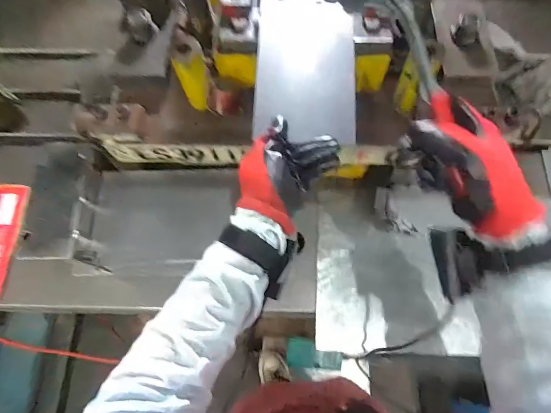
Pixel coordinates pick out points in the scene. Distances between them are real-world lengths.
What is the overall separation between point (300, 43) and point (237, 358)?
42.77 inches

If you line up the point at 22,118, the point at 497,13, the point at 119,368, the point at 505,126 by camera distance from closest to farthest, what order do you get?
the point at 119,368, the point at 505,126, the point at 22,118, the point at 497,13

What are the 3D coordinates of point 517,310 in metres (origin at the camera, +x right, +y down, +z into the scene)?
(0.209, 0.090, 0.283)

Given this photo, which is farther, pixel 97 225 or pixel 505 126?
pixel 97 225

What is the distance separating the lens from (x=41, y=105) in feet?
2.22

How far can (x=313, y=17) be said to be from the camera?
0.46 m

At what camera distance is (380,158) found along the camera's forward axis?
501mm

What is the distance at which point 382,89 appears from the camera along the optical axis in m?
0.48

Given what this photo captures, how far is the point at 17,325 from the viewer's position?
1.19 metres

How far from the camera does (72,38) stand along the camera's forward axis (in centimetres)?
78.3

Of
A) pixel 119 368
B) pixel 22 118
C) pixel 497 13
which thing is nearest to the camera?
pixel 119 368

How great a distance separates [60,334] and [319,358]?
980 mm

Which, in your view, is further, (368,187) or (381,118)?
(368,187)

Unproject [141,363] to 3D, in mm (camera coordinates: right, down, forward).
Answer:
(-114, 135, 296)

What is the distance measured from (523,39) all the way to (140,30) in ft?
2.90

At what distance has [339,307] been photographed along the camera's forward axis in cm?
52.5

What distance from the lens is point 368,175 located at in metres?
0.56

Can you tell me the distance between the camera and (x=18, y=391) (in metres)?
1.16

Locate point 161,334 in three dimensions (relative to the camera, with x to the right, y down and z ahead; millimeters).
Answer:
(-99, 113, 304)

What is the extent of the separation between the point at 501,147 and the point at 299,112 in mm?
215

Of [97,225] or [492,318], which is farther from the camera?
[97,225]

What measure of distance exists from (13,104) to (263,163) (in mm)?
553

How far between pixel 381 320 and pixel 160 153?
1.363ft
